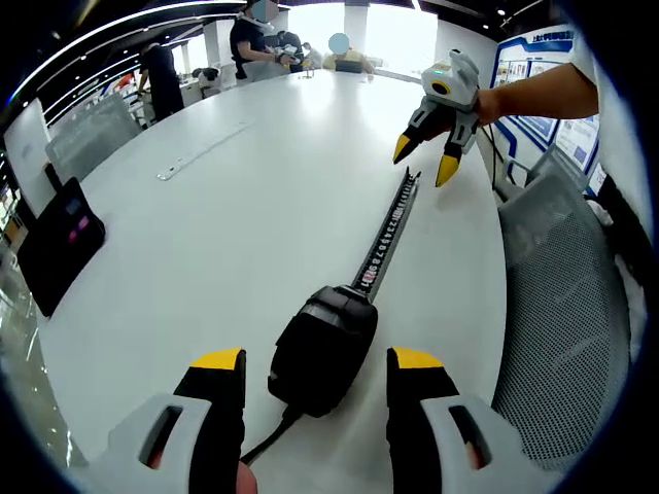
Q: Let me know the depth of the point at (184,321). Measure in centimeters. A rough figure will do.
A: Seen from the camera, the point at (184,321) lies at a depth of 18 centimetres.
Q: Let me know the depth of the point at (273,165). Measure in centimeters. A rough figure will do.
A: Seen from the camera, the point at (273,165) lies at a depth of 35 centimetres.
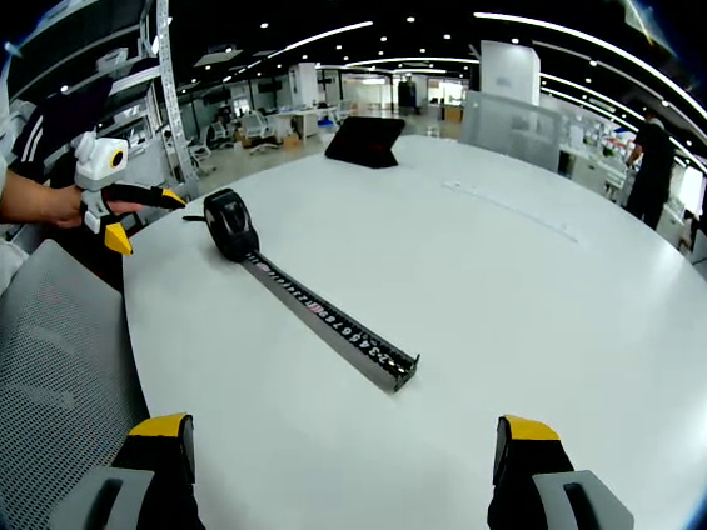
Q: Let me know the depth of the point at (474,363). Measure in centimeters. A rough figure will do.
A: Seen from the camera, the point at (474,363) lies at a depth of 19 centimetres.
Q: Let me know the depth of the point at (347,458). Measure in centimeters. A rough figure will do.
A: Seen from the camera, the point at (347,458) lies at a depth of 14 centimetres.
